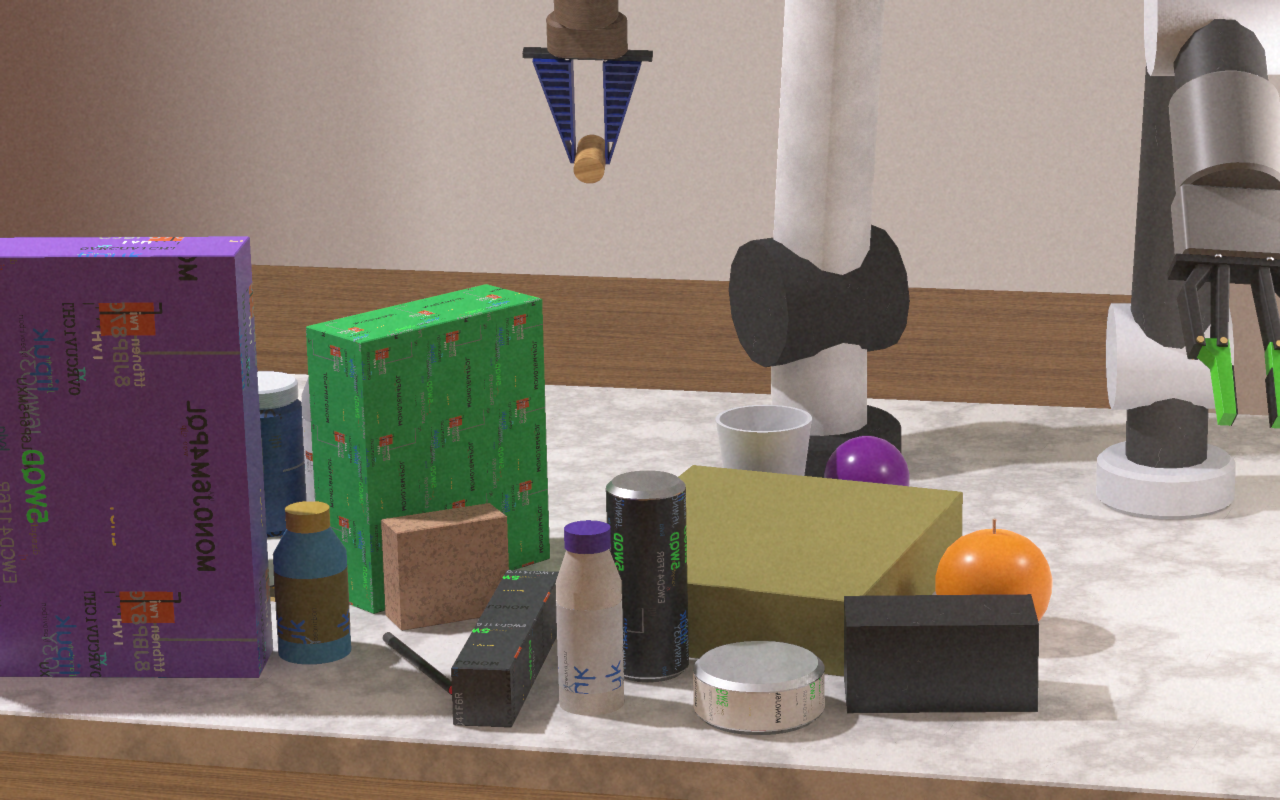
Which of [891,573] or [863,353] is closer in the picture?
[891,573]

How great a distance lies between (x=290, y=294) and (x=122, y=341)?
4780 millimetres

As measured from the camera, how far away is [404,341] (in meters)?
2.194

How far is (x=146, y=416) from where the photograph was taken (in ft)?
6.760

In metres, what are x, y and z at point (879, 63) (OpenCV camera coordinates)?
(0.185, -0.260, 2.419)

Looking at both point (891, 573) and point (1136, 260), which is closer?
point (891, 573)

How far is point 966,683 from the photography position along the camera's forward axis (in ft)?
6.621

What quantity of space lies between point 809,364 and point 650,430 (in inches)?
8.27

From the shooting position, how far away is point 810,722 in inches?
78.88

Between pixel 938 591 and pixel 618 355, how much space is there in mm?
4143

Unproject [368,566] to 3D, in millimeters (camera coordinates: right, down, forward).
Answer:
(-192, 118, 2216)

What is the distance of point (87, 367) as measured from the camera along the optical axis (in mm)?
2053

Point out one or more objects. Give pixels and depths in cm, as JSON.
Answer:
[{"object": "bottle", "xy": [589, 622], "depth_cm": 201.4}]

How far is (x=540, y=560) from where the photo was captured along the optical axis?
2324mm

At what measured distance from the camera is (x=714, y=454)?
2.573 meters

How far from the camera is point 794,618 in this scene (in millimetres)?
2090

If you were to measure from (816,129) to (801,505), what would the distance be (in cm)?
32.2

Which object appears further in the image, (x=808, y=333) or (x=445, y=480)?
(x=808, y=333)
